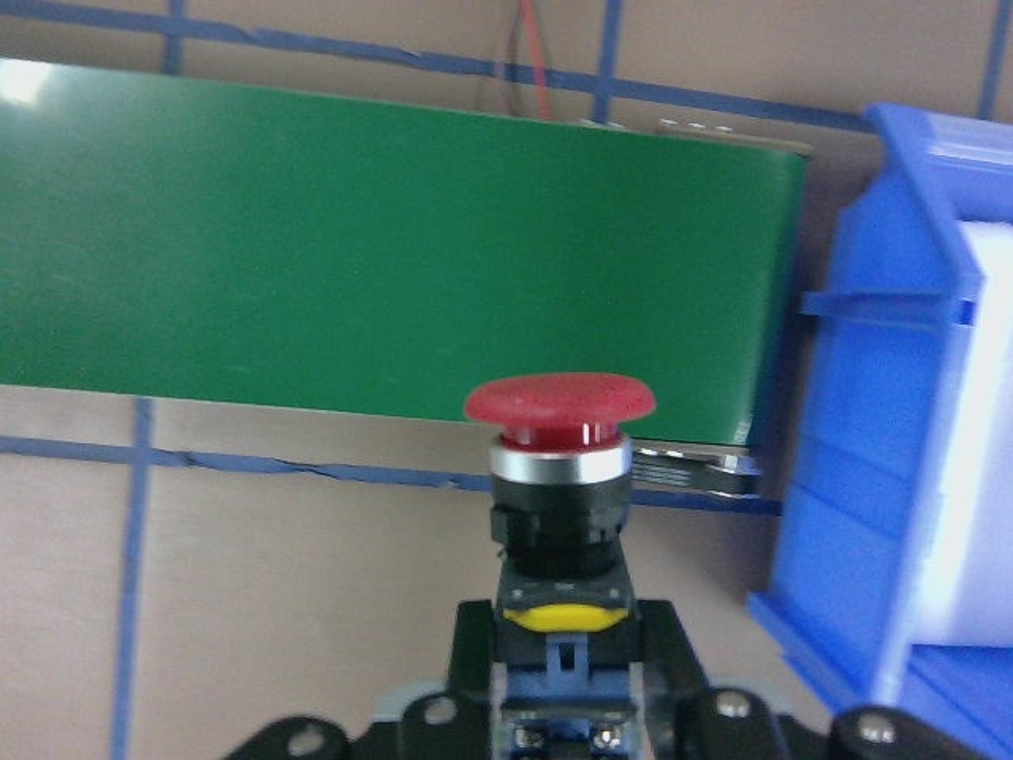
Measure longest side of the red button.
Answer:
4.1 cm
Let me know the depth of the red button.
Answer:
15.4 cm
